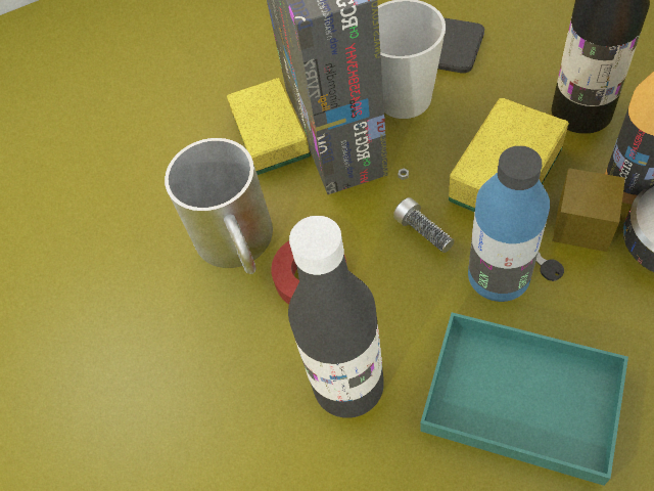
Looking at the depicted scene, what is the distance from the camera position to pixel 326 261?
1.373 ft

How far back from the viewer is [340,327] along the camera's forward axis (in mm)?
474

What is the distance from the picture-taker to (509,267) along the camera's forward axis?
0.591m

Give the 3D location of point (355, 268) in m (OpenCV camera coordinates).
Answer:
(0.026, 0.021, 0.675)

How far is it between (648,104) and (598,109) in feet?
0.377

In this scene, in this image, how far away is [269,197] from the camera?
72.7 cm

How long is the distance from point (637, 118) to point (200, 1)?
0.535m

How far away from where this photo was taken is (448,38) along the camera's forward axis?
0.804 meters

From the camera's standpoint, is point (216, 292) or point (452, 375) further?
point (216, 292)

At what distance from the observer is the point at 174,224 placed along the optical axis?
0.723 metres

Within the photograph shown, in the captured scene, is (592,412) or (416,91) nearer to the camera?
(592,412)

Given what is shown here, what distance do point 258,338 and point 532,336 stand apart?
234mm

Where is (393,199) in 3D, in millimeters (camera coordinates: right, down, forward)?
(65, -44, 710)

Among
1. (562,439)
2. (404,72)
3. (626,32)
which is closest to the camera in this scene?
(562,439)

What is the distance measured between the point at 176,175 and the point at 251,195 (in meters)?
0.074

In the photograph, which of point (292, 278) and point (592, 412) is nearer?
point (592, 412)

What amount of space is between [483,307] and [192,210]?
0.263 meters

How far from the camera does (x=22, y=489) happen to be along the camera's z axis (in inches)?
23.64

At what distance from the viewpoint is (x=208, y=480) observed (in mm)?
588

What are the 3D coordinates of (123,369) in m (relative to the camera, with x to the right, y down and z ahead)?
(-0.179, 0.109, 0.647)

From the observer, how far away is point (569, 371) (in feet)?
1.968

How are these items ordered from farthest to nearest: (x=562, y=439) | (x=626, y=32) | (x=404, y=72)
(x=404, y=72), (x=626, y=32), (x=562, y=439)

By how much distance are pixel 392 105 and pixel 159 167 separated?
248mm
